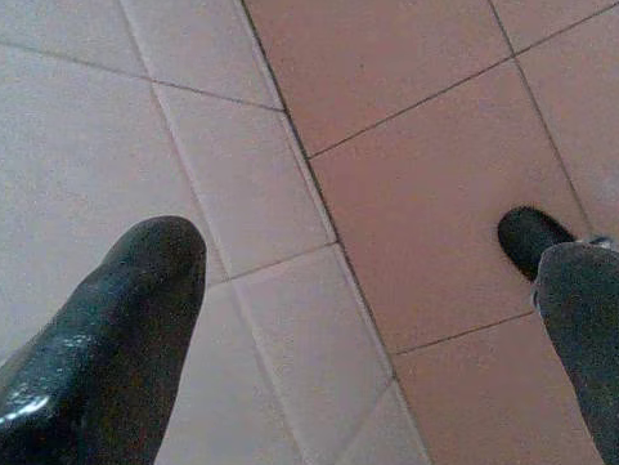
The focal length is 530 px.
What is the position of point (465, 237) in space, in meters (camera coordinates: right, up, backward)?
(0.192, -0.006, -0.630)

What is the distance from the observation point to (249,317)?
0.448 metres

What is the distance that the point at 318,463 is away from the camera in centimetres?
46.0

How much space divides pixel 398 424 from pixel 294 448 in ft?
0.868

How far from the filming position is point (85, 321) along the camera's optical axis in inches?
2.59

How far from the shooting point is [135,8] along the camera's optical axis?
0.461 meters

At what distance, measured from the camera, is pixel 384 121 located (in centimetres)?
66.0

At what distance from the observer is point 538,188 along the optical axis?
589 mm

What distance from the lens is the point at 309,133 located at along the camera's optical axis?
0.696 m

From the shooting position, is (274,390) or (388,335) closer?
(274,390)

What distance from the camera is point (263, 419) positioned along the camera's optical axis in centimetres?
41.6

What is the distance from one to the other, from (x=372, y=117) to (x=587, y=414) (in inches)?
23.89

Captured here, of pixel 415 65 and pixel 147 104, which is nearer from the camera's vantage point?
pixel 147 104

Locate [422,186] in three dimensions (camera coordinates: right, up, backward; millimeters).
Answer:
(143, 58, -645)

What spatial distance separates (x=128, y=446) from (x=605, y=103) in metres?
0.621

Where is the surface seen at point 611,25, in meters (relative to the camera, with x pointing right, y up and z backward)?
(0.332, 0.228, -0.543)

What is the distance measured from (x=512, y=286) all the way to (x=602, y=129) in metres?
0.205

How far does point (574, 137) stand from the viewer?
0.568 m

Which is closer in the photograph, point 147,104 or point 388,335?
point 147,104

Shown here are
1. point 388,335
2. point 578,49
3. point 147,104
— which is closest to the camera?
point 147,104

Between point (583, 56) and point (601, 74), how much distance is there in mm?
28

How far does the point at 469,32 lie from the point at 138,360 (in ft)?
2.073

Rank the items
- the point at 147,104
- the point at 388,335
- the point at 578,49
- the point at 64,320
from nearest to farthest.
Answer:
the point at 64,320, the point at 147,104, the point at 578,49, the point at 388,335
